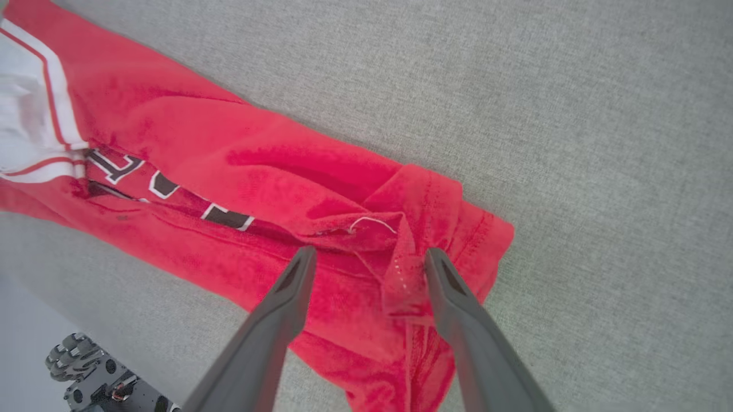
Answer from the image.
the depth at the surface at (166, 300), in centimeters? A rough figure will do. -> 20 cm
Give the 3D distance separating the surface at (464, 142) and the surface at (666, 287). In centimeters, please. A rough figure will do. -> 13 cm
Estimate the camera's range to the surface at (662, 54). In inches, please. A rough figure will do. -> 6 in
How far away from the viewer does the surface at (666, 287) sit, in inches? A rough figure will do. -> 5 in
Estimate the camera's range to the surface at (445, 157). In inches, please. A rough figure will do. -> 6 in
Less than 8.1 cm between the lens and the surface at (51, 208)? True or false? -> False
